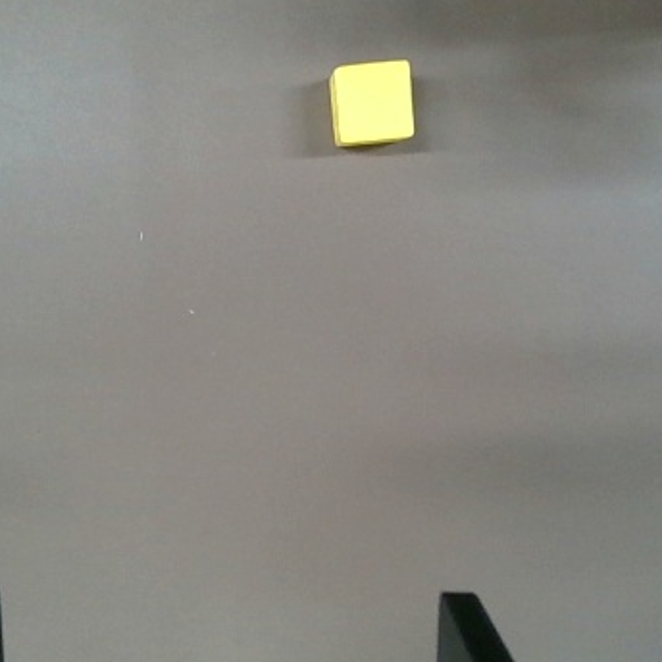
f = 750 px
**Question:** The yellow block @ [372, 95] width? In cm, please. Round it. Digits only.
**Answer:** 5

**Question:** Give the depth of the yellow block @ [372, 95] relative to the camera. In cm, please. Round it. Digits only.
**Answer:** 49

